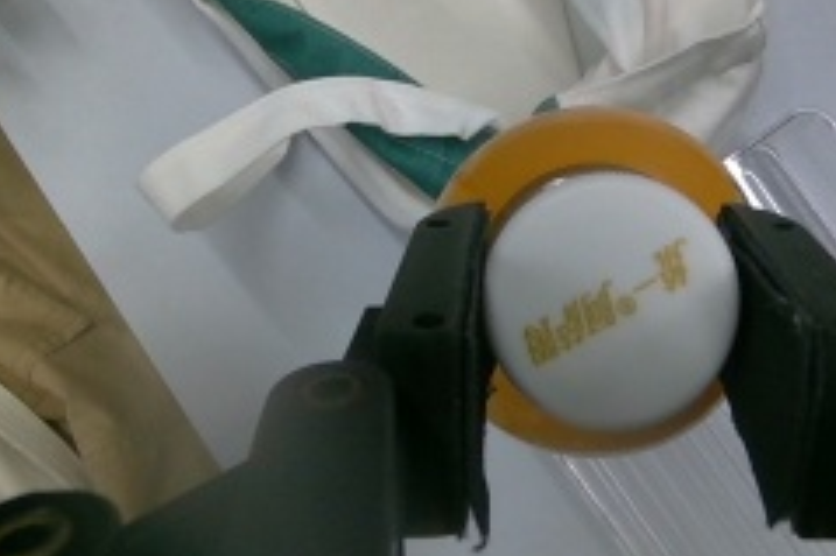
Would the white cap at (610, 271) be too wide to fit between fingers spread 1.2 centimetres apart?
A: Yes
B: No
A
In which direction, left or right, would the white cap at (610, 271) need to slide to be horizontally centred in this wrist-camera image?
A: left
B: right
A
